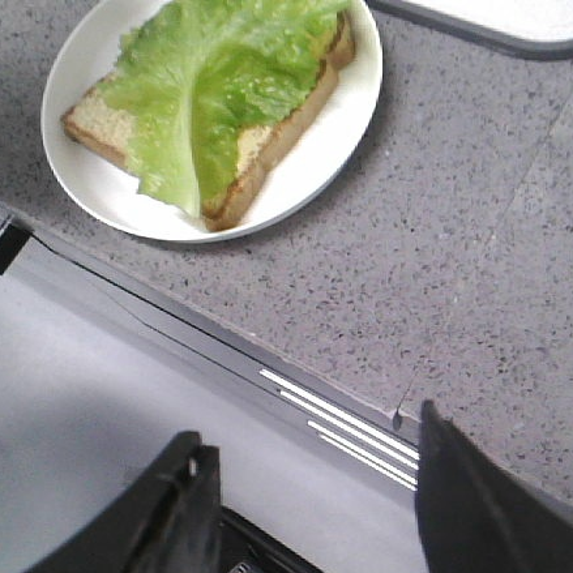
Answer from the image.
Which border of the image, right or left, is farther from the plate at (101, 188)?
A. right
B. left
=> A.
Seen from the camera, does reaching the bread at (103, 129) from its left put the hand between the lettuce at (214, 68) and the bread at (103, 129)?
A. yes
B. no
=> B.
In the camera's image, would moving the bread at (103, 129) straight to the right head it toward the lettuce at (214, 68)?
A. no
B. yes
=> B.
